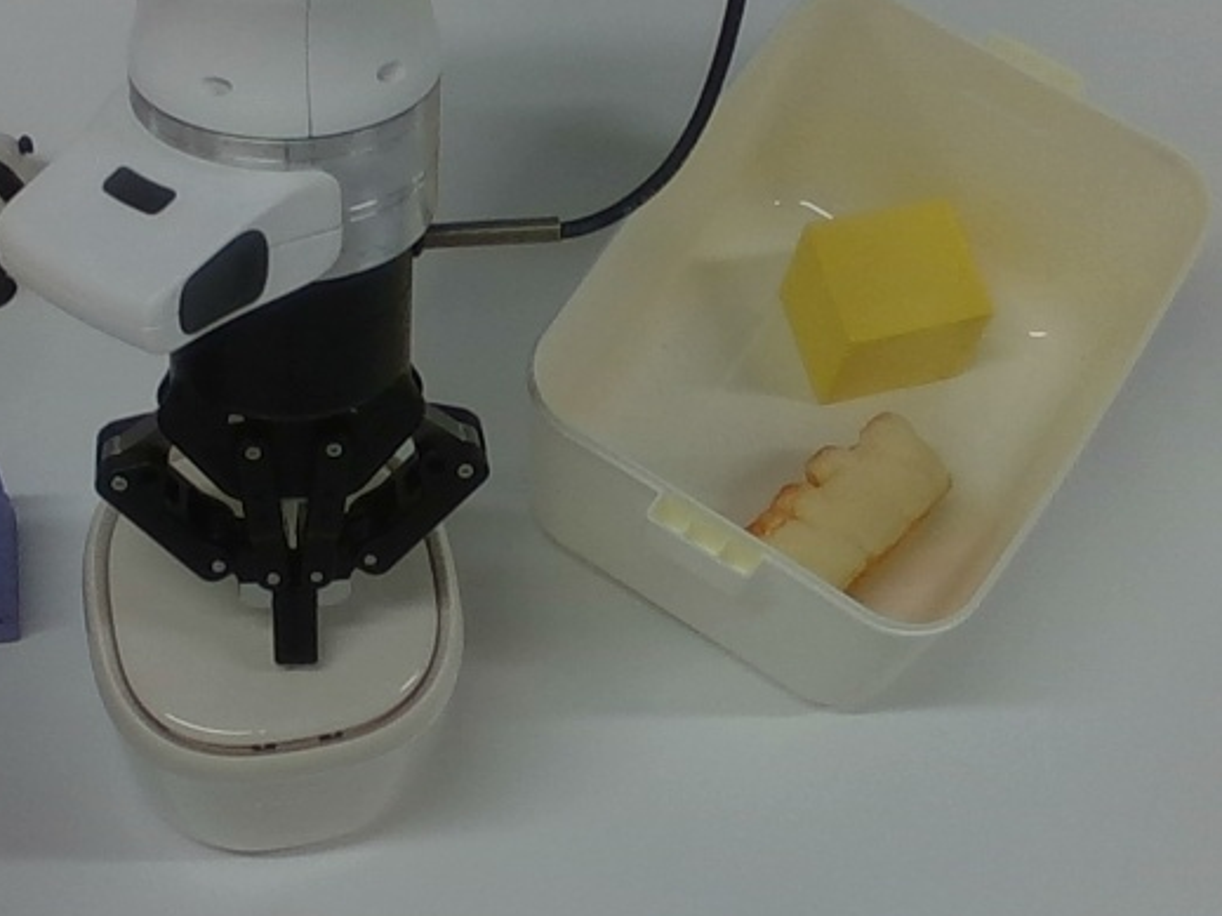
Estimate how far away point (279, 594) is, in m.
0.701
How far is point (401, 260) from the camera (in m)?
0.613
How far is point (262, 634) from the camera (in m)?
0.718
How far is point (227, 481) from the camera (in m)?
0.668
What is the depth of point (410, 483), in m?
0.684
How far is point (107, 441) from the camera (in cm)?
67.2
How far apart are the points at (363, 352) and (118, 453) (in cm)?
9.8
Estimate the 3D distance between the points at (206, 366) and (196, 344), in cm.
0.7
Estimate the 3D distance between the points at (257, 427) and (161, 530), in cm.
5.2
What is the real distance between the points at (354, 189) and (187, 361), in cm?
8.9
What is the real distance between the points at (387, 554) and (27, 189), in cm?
18.9
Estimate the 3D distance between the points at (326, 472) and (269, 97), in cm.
14.9
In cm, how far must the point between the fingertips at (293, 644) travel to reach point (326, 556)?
5.4
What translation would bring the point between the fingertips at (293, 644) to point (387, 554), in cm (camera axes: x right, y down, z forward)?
3.3, -3.3, -4.0
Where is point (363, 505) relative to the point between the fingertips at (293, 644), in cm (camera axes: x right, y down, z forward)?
2.5, -4.9, -2.8
